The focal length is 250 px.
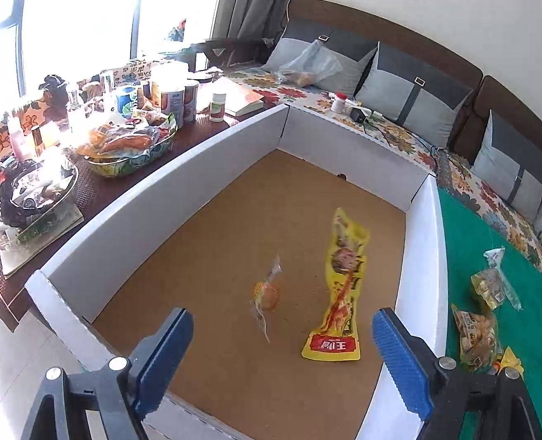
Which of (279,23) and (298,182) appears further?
(279,23)

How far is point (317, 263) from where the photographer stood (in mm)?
323

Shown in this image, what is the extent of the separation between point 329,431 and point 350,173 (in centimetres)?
42.5

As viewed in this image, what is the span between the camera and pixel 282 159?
0.483m

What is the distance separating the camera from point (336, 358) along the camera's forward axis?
232 mm

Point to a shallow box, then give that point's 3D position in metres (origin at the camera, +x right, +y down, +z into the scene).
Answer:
[154, 189], at (-0.120, -0.033, 0.241)

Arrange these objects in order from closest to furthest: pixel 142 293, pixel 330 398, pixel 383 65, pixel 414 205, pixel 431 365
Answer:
pixel 431 365, pixel 330 398, pixel 142 293, pixel 414 205, pixel 383 65

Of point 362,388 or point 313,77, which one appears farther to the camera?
point 313,77

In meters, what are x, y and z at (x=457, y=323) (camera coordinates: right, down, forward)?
(0.274, 0.147, 0.276)

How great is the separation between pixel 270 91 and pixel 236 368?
1094mm

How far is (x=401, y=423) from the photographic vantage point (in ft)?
0.434

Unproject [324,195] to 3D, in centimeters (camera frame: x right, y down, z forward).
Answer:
(9.3, -4.4, 43.0)

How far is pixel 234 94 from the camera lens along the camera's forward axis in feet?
2.623

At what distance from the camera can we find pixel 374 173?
443 mm

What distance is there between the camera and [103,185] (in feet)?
1.356

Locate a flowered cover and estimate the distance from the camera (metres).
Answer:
[484, 193], 0.888 metres

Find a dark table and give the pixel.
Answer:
(195, 139)

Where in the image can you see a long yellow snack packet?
(341, 288)

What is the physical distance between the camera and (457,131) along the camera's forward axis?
110.2cm

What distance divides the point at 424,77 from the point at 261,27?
3.526 feet

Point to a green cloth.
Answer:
[525,330]

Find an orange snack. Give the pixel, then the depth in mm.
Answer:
(265, 294), 278 mm

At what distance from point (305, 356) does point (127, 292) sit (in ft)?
0.673
